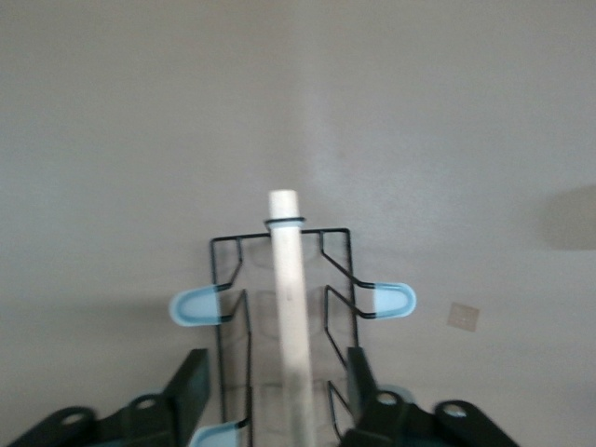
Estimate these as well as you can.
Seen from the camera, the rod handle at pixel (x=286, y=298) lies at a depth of 21 cm.
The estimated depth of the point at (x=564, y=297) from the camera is 36 cm.
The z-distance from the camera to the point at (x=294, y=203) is 22 cm.
